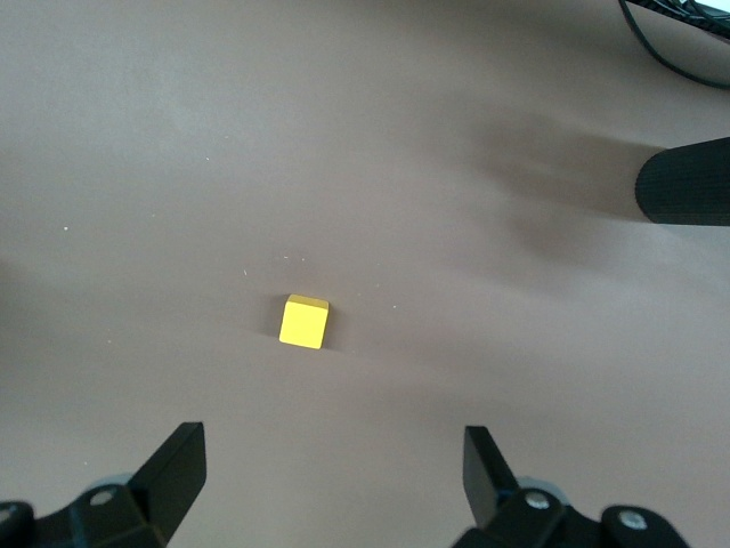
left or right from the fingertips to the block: Left
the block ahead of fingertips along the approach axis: 13.8 inches
